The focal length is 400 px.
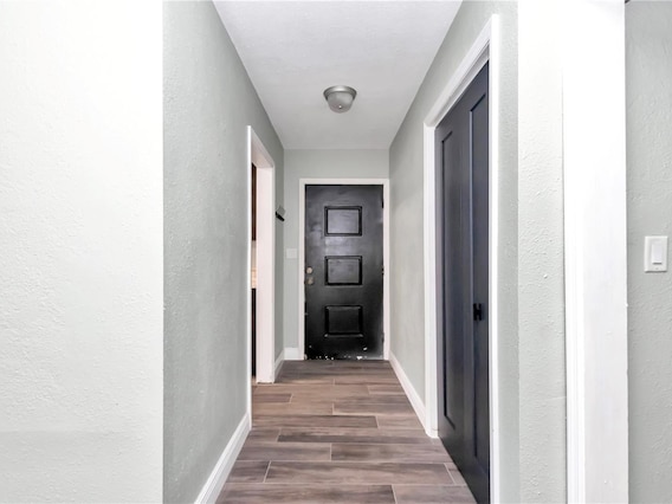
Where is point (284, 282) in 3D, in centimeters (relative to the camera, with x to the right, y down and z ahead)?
(-55, 32, 423)

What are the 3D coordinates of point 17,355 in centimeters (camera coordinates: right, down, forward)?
(-105, 34, 131)

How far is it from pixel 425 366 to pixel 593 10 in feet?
6.43

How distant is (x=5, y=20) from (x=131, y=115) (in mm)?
520

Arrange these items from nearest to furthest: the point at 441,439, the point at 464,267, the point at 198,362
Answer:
the point at 198,362, the point at 464,267, the point at 441,439

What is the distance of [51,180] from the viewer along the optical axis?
1313 mm

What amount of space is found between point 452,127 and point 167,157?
1.44 metres

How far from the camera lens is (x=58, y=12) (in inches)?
51.5

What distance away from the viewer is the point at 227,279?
2.06 metres

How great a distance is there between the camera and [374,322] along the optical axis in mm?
4266

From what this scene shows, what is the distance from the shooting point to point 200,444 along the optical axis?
1660mm

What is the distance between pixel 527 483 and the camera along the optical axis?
48.6 inches

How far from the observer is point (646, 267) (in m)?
1.21

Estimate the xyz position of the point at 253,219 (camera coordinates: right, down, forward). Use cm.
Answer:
(-79, -31, 380)

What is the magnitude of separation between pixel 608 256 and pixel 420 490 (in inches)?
54.3

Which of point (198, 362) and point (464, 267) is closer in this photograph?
point (198, 362)

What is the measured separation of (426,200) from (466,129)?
65 cm

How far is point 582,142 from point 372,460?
182 cm

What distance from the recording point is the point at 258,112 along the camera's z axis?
9.32 feet

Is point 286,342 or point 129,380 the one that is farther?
point 286,342

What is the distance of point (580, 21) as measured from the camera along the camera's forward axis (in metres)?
1.16

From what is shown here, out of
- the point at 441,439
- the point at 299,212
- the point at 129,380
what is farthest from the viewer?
the point at 299,212

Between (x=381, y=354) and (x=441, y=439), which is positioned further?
(x=381, y=354)
